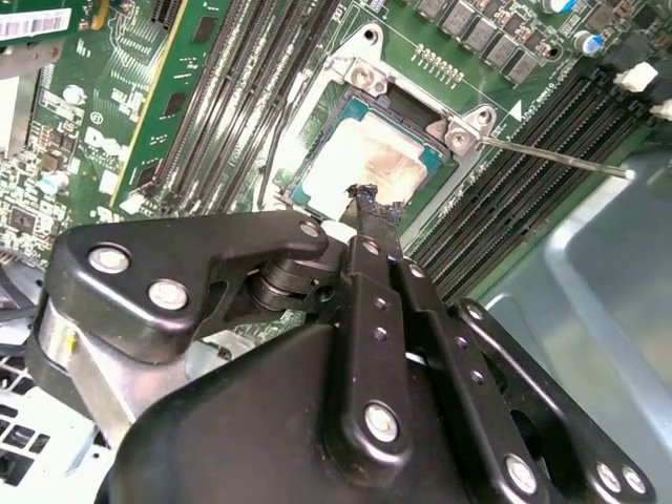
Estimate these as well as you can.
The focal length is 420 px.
Q: Camera-to-spot at (659, 132) range? Use millimeters. Roughly is fine.
A: Approximately 168 millimetres
Q: Which of the spot at (632, 400) and the cpu seen at (357, 158) is the camera farther from?
A: The cpu seen at (357, 158)
Q: I want to know how far the spot at (167, 83) is from the spot at (632, 400). Use millimeters. Roughly is fine.
A: Approximately 185 millimetres
Q: If you stretched a string from the cpu seen at (357, 158) straight to the spot at (659, 132), how long would it be? Use millimeters. Roughly is fine.
A: Approximately 123 millimetres
Q: Can you see whether the spot at (15, 193) or the spot at (103, 95) is farther from the camera?
A: The spot at (15, 193)
Q: Measure the spot at (15, 193) to the spot at (567, 201), straight line. Use millimeters. Roughly is fine.
A: Approximately 260 millimetres
